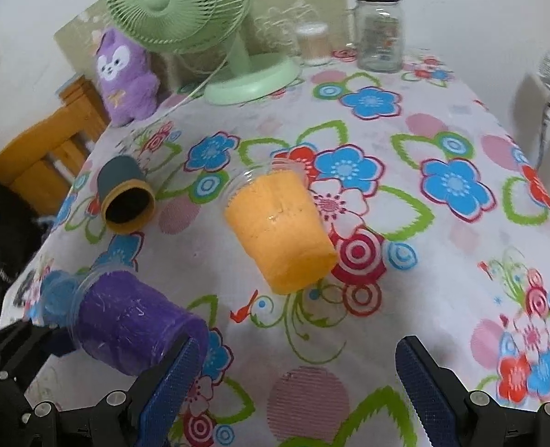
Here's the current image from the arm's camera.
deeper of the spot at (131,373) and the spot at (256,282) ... The spot at (256,282).
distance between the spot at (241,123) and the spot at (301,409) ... 353 mm.
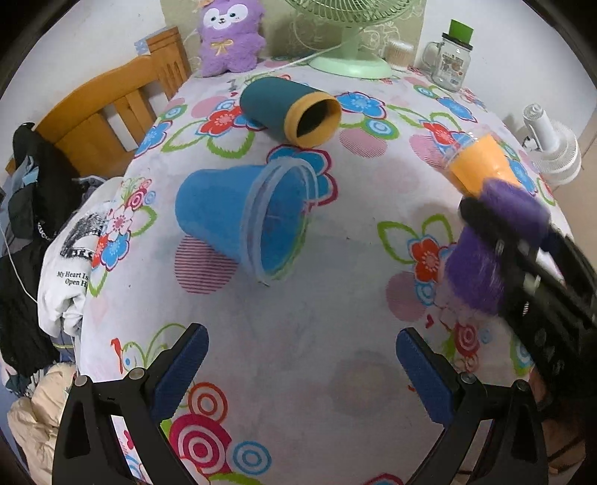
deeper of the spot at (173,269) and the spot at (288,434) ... The spot at (173,269).
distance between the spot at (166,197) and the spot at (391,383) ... 256 mm.
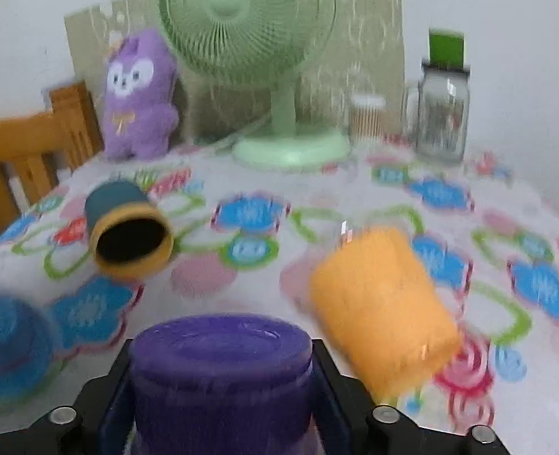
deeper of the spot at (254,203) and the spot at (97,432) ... The spot at (254,203).
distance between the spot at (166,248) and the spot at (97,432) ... 221 mm.
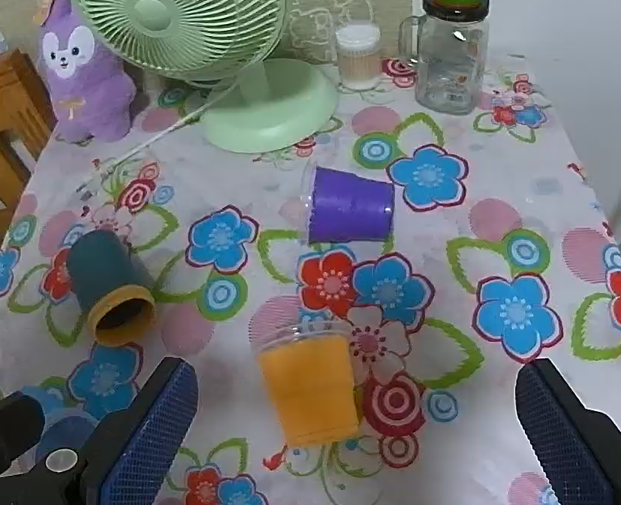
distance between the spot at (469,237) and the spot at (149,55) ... 348 mm.
